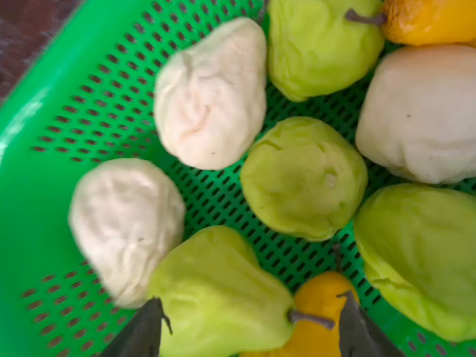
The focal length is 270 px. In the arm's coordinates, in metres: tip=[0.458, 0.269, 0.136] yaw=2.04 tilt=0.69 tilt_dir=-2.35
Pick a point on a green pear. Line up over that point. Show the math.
Green pear: pixel (218, 307)
Going straight down, the gripper lands at: (269, 284)
Gap right in the picture: about -0.024 m
Gap up in the picture: about -0.009 m
Picture right, in the arm's axes = (cos(yaw), sin(yaw)) = (cos(2.04), sin(2.04)) = (-0.452, 0.892)
Picture up, in the arm's axes = (-sin(yaw), cos(yaw)) = (-0.892, -0.452)
Move = gap right * picture right + gap up * picture up = -0.024 * (-0.452, 0.892) + (-0.009) * (-0.892, -0.452) = (0.019, -0.017) m
Target = tip + move = (0.458, 0.269) + (0.019, -0.017) = (0.477, 0.252) m
Distance to move = sqrt(0.019^2 + (-0.017)^2) = 0.025 m
Already lined up (within 0.02 m)? 0.025 >= 0.02, so no
